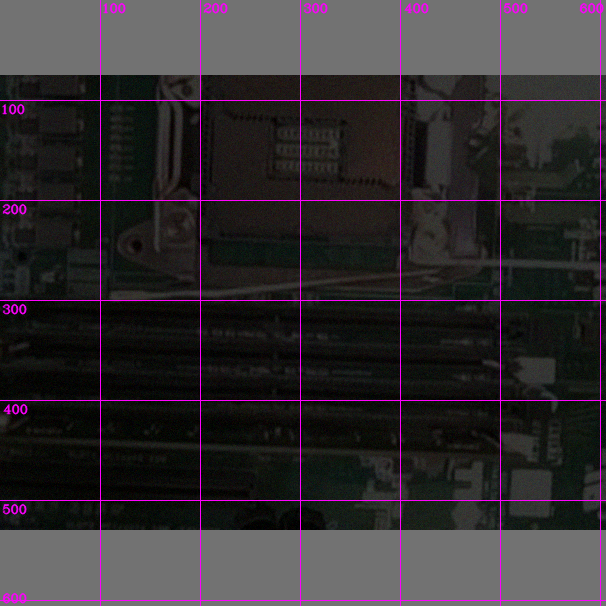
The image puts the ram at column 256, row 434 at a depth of 23.1 centimeters.
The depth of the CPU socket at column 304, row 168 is 23.0 centimeters.
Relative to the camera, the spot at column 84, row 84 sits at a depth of 22.4 centimeters.
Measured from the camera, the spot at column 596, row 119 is 23.7 centimeters away.
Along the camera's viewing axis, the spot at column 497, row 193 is 23.6 centimeters out.
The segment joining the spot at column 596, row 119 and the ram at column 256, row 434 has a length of 12.9 centimeters.
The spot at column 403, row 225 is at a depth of 23.2 centimeters.
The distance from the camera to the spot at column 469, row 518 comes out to 24.0 centimeters.
